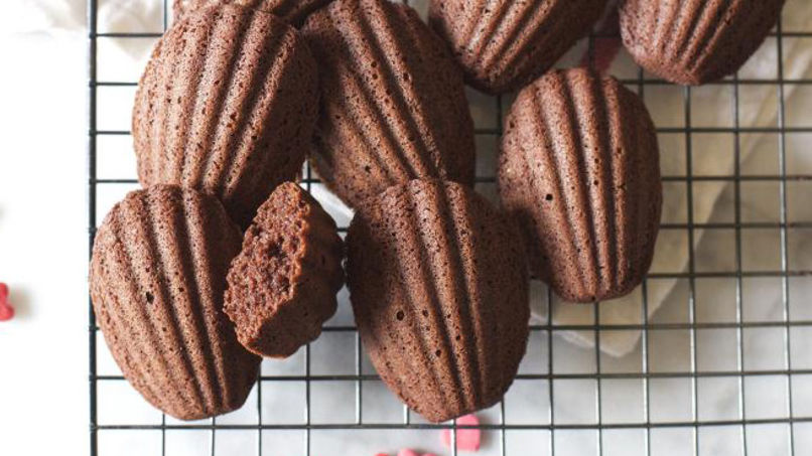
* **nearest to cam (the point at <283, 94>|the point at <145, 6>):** the point at <283, 94>
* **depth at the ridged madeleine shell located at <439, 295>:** 40.2cm
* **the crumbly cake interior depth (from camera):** 38.2cm
